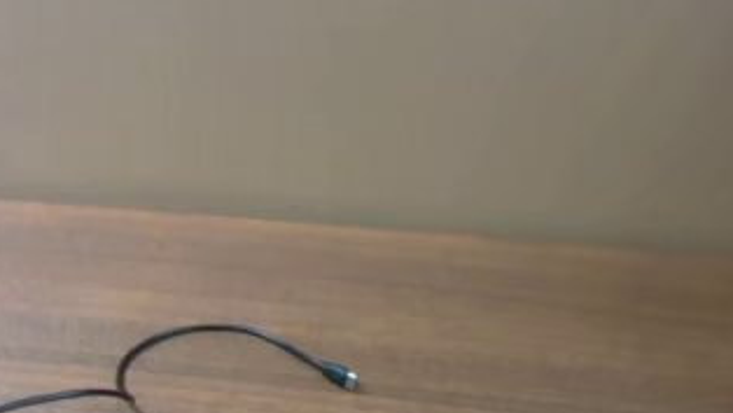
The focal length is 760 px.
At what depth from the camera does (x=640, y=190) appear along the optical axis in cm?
60.4

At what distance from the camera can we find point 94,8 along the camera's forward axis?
624 mm

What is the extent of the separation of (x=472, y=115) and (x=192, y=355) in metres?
0.289

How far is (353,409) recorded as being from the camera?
0.410 meters

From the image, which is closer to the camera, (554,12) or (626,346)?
(626,346)

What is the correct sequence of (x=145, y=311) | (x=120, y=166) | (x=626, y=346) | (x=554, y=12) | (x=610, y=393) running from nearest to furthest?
(x=610, y=393)
(x=626, y=346)
(x=145, y=311)
(x=554, y=12)
(x=120, y=166)

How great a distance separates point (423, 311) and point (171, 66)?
295 millimetres

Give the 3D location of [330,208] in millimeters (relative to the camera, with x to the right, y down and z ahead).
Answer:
(-30, 3, 656)

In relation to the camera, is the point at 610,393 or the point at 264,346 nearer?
the point at 610,393

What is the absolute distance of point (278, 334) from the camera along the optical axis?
479mm

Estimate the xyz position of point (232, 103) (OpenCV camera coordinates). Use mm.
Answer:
(-108, -83, 635)

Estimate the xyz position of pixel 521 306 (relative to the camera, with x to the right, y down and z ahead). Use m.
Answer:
(0.108, 0.070, 0.514)

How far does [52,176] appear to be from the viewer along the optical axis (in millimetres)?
687

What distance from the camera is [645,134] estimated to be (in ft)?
1.925

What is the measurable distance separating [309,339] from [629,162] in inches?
11.81

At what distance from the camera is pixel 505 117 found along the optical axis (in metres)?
0.602

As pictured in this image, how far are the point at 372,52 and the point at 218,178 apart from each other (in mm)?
174

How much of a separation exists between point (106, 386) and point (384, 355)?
15.9 centimetres

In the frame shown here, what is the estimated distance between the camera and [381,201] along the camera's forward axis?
25.44 inches

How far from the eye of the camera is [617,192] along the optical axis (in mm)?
608

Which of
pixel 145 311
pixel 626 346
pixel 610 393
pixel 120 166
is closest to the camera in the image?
pixel 610 393

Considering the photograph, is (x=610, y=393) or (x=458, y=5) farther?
(x=458, y=5)

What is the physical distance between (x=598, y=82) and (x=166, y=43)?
34.2cm
